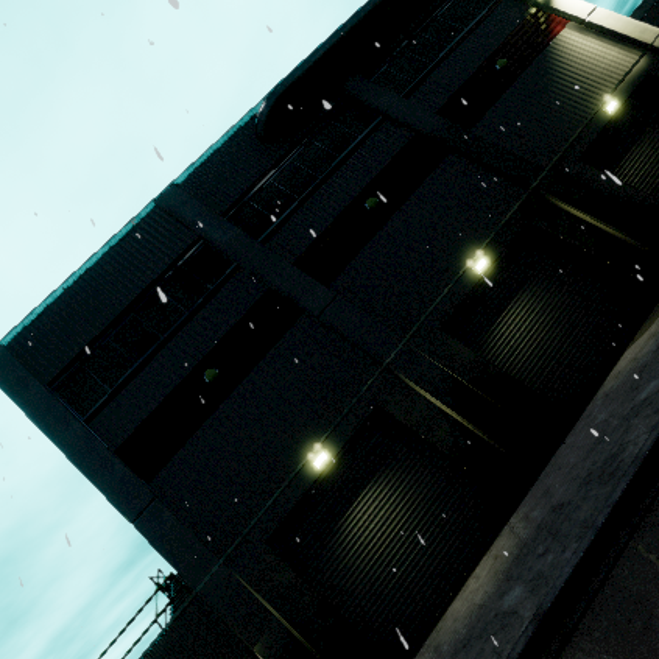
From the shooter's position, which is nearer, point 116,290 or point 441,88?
point 116,290

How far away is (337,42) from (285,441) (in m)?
14.7

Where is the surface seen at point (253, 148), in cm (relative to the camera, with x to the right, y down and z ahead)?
(-295, -666, 1870)

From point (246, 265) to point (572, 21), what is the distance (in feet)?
53.1

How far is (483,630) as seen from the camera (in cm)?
906

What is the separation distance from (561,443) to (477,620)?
19.4 ft

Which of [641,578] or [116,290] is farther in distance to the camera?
[116,290]

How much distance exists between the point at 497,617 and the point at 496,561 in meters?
2.59

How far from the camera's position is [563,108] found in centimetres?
1934

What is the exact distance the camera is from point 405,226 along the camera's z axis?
56.3 ft

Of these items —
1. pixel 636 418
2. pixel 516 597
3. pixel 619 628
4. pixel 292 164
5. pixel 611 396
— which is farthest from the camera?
pixel 292 164

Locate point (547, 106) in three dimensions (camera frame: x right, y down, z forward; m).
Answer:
(7.58, -7.87, 19.38)

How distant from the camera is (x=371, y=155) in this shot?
60.7 feet

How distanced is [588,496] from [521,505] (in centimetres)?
385

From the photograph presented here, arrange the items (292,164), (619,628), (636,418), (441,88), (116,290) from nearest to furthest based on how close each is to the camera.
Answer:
(619,628) → (636,418) → (116,290) → (292,164) → (441,88)

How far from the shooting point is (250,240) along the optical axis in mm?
16676

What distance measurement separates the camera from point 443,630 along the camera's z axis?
36.6 ft

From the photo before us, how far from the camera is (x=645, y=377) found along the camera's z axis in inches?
454

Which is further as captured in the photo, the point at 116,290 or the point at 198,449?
the point at 116,290

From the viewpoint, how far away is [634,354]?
1382 cm

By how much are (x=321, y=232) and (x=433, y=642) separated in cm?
1214

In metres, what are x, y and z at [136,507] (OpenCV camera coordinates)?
(-5.34, 4.88, 12.88)

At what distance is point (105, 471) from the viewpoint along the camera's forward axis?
43.6 feet
